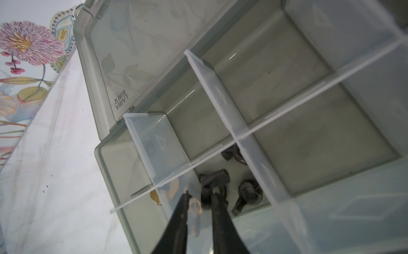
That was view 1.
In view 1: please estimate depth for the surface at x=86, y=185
approx. 26.4 cm

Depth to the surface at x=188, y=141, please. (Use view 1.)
approx. 16.0 cm

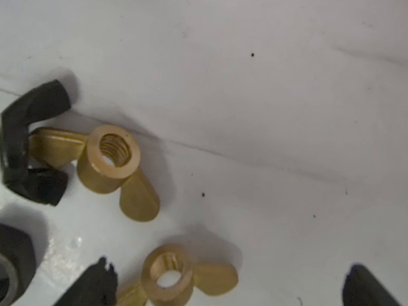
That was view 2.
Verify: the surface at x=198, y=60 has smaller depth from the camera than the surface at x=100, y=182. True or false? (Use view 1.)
true

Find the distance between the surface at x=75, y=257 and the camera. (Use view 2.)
approx. 14.0 cm

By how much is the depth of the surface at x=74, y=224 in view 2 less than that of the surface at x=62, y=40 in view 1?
14.2 cm

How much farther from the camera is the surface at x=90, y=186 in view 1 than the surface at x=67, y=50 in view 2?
14.0 cm

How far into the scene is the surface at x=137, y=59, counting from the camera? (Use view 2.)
approx. 12.2 cm

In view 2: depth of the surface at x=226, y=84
approx. 12.8 cm

